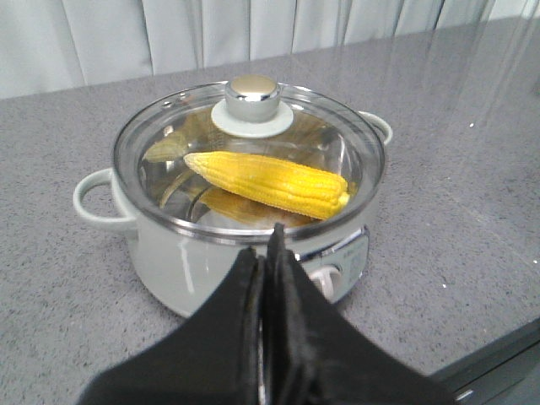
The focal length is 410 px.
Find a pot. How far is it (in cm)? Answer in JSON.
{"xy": [184, 227], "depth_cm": 29.5}
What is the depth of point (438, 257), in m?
0.46
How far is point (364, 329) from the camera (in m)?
0.39
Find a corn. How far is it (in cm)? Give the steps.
Position in the image: (289, 186)
Edge pixels: (259, 202), (272, 157)
Apparent size = sqrt((272 - 259)^2 + (202 - 157)^2) = 47 px
Physical size ≈ 4.4 cm
Distance = focal length * physical size / apparent size = 410 * 4.4 / 47 = 38.4 cm
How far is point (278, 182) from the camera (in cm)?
37.5
